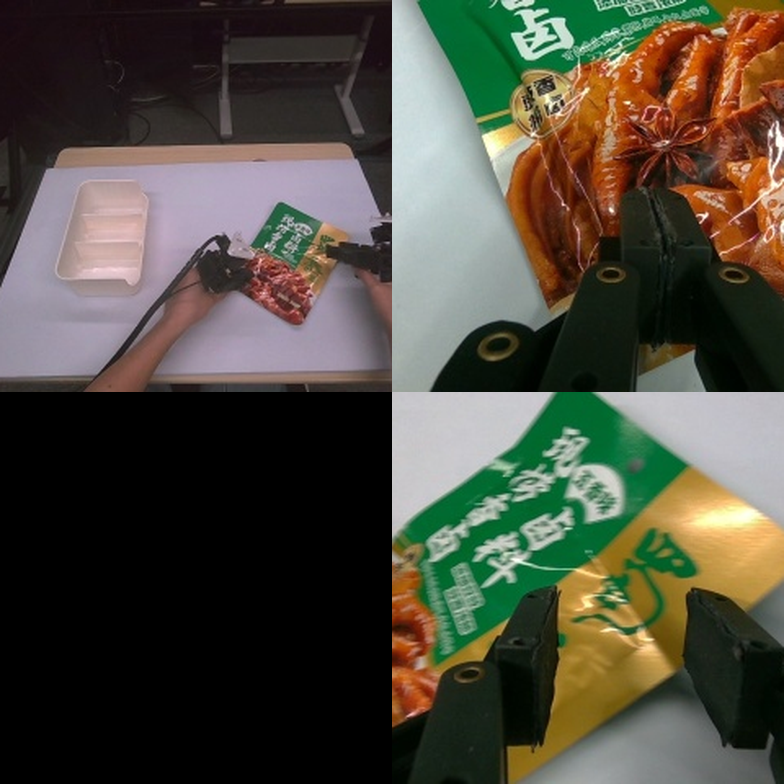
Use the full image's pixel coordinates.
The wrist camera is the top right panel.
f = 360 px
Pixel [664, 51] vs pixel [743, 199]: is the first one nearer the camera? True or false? False
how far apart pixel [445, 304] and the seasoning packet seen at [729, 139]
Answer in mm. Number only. 105
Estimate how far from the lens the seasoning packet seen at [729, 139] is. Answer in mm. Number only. 114
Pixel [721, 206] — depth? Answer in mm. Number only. 108
